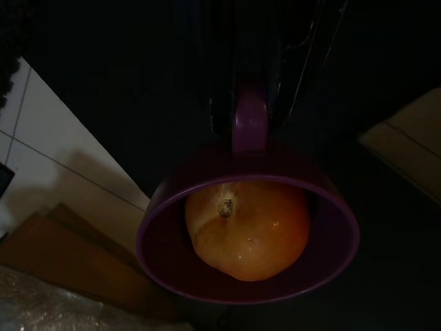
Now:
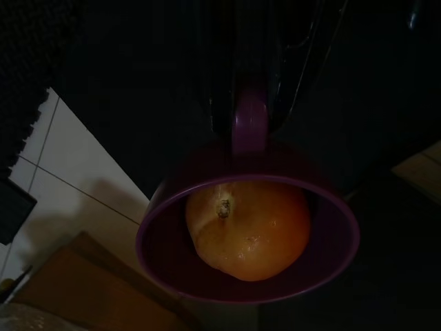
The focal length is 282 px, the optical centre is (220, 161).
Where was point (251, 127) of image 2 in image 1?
on the gripper
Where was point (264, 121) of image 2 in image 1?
on the gripper
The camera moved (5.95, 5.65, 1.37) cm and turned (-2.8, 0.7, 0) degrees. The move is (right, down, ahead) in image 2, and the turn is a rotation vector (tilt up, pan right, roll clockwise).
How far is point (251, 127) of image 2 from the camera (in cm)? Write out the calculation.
In image 1: it moves with the camera, so can't triangulate
Depth ≈ 7.6 cm
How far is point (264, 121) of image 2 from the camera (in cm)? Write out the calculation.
In image 1: it moves with the camera, so can't triangulate
Depth ≈ 7.5 cm
